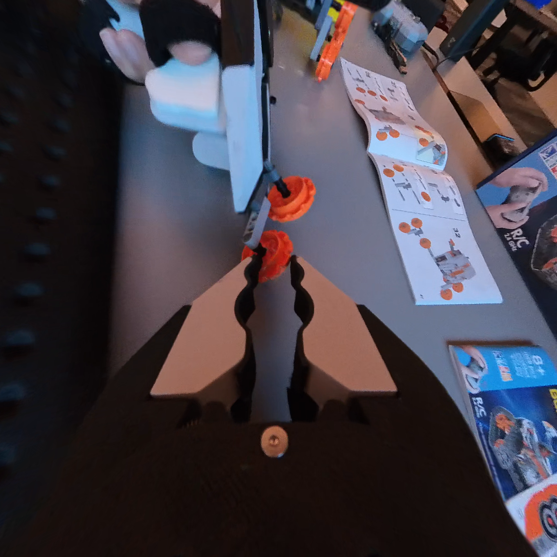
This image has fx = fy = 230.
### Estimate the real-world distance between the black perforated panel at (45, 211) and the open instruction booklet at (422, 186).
Approximately 33.5 centimeters.

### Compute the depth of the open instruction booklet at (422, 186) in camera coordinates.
Approximately 27.4 centimeters.

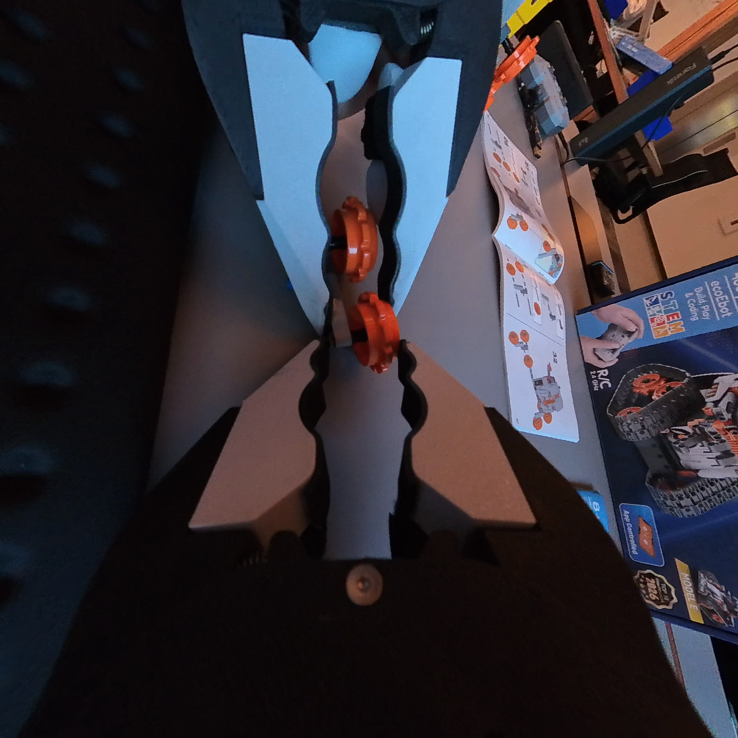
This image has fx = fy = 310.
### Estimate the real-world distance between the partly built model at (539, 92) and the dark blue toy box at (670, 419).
Approximately 47.9 centimeters.

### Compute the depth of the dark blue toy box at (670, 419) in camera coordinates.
Approximately 30.1 centimeters.

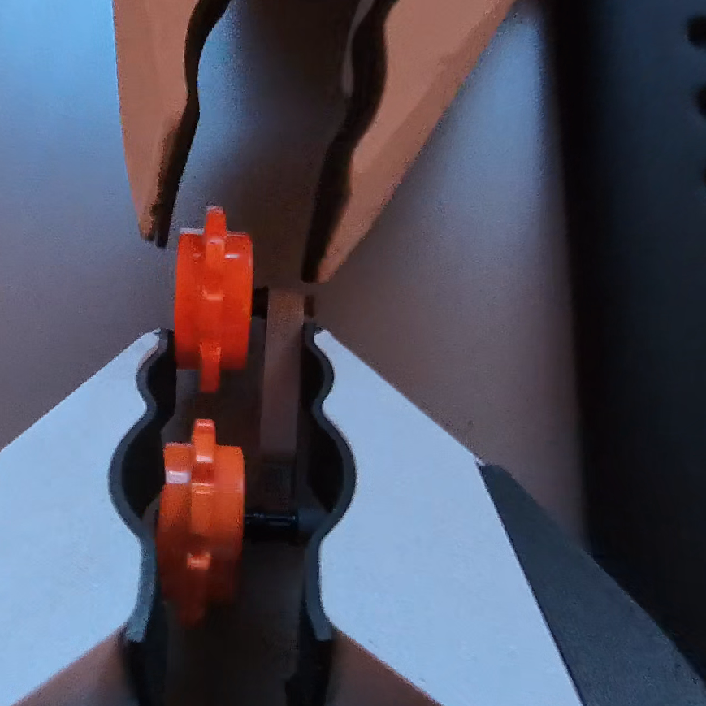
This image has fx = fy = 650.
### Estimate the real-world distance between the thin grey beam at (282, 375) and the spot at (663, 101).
Approximately 11.2 centimeters.

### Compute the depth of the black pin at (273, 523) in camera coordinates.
Approximately 12.5 centimeters.

